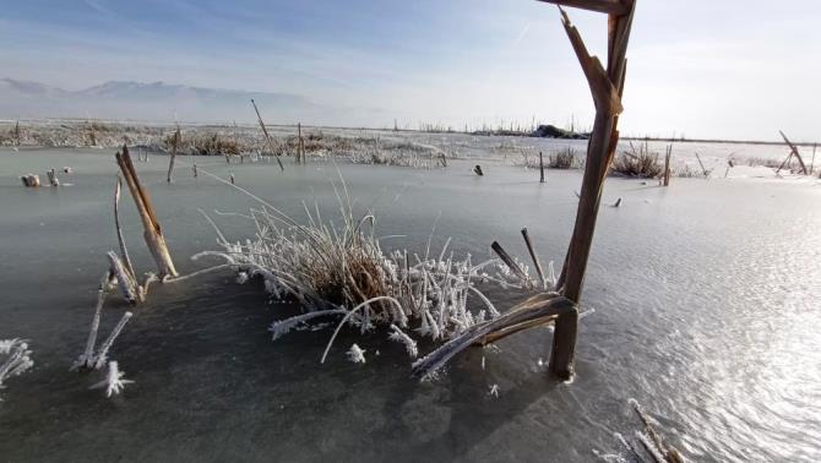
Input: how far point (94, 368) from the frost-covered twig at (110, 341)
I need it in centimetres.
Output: 2.9 centimeters
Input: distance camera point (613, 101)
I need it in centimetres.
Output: 34.6 centimeters
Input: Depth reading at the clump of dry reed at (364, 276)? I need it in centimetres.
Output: 55.2 centimeters
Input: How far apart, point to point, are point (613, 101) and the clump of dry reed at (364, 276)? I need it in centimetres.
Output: 31.3 centimeters
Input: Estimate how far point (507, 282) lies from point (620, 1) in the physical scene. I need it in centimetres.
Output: 40.4 centimeters
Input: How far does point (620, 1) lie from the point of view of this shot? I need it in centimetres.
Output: 33.2 centimeters
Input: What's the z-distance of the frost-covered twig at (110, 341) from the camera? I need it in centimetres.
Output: 43.7 centimeters
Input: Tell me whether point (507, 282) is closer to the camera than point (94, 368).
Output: No
